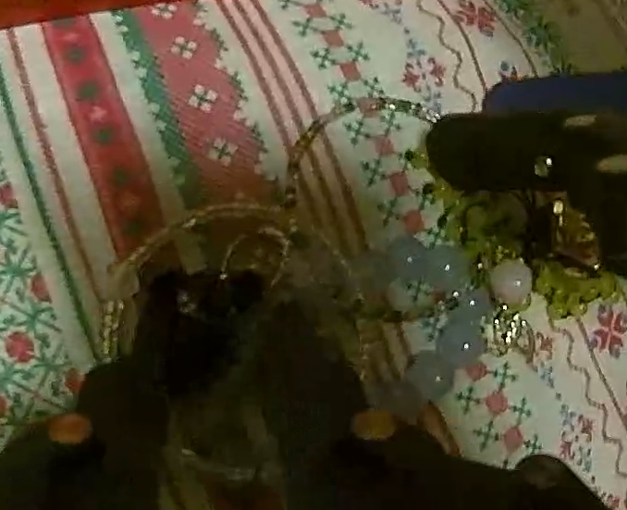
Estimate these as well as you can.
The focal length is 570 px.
Along the camera's viewing axis, point [22, 257] is 115 mm out.
Out of point [55, 263] and point [551, 71], the one further from the camera is point [551, 71].
Between point [494, 254] and point [309, 394], the object deeper in the scene is point [494, 254].
The range from the camera to point [32, 43] is 125 mm.
A straight line from point [32, 43] to point [551, 71] would be 164 mm long.
As the crow flies, point [309, 394] to point [55, 263] is 66 mm.
